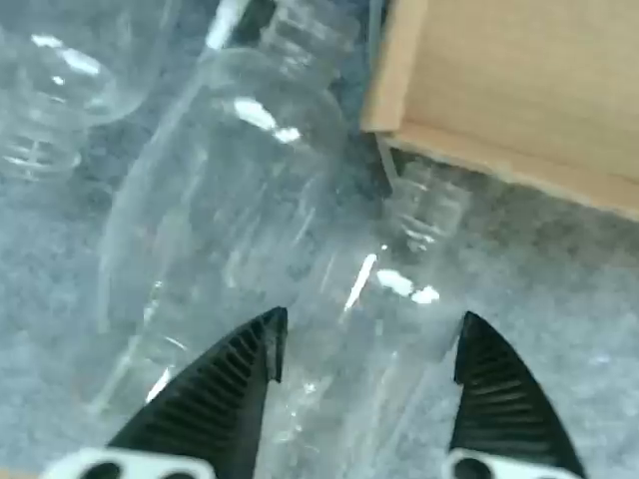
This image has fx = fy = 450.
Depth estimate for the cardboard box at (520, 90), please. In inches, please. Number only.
4.5

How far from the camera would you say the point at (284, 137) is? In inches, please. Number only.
4.9

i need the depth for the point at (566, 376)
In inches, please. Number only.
5.8

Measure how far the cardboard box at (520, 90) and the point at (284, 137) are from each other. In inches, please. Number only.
2.5

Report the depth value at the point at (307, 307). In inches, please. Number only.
5.6

